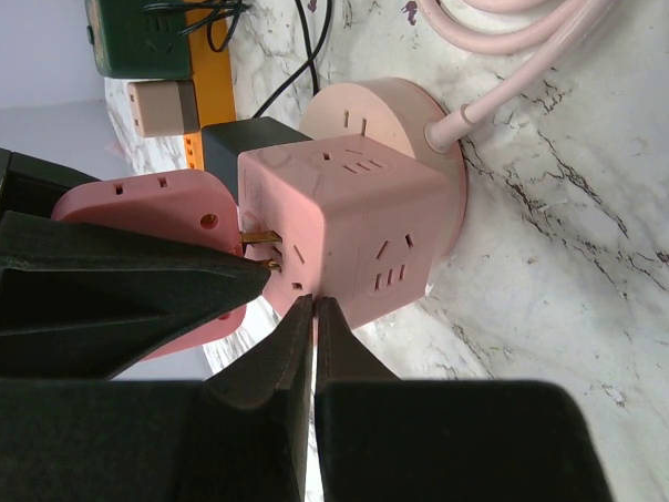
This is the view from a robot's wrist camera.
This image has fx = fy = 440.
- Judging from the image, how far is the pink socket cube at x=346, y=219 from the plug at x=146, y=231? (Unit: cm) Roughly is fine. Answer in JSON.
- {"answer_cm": 6}
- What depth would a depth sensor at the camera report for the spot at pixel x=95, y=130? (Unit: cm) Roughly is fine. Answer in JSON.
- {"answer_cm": 81}
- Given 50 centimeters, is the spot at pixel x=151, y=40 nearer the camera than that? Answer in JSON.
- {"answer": true}
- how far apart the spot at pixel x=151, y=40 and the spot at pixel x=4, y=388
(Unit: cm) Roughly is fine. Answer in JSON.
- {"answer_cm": 33}
